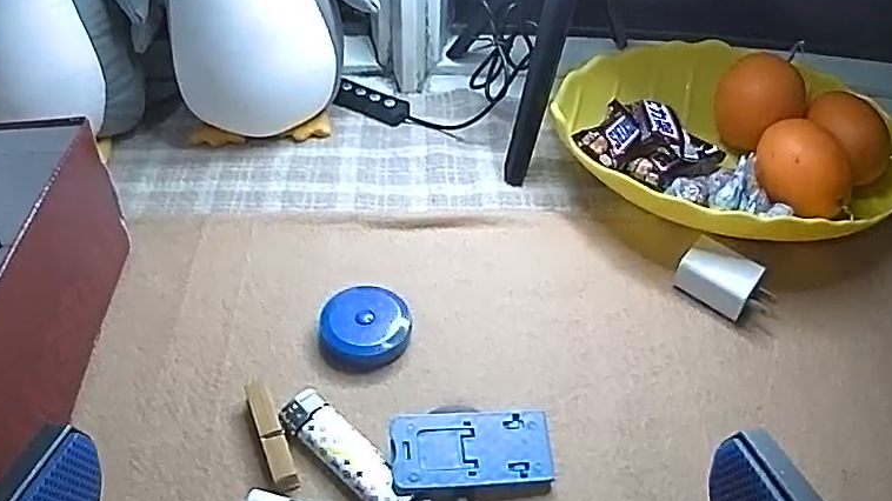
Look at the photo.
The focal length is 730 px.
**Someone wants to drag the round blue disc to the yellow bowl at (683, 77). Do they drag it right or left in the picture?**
right

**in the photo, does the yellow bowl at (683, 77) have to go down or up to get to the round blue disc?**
down

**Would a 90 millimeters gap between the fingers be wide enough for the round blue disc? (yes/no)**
yes

